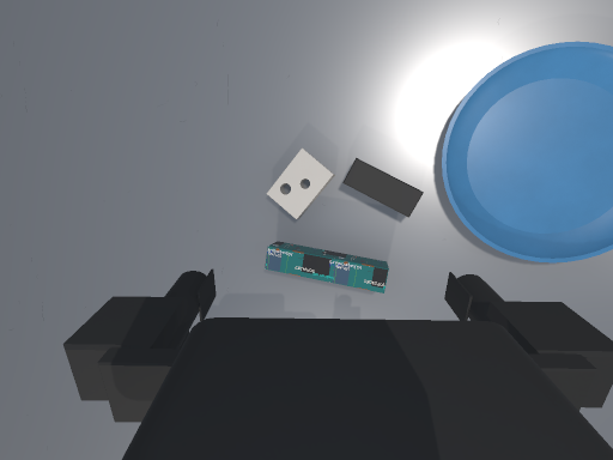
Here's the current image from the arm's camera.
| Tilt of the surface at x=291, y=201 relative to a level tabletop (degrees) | 0 |
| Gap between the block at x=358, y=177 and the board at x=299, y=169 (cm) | 1.3 |
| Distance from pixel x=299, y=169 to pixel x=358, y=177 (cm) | 6.4 |
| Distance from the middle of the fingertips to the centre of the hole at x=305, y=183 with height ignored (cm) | 7.3 |
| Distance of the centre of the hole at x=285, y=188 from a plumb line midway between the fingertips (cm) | 8.7 |
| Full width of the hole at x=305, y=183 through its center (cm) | 1.1 |
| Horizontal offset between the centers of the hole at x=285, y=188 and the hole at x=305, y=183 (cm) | 2.3 |
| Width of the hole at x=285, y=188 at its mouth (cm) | 1.2 |
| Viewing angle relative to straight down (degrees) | 13 |
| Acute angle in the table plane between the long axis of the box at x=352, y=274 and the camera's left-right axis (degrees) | 9 |
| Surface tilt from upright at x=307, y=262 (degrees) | 90 |
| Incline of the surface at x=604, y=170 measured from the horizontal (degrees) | 0 |
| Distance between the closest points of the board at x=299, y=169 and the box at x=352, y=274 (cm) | 3.1 |
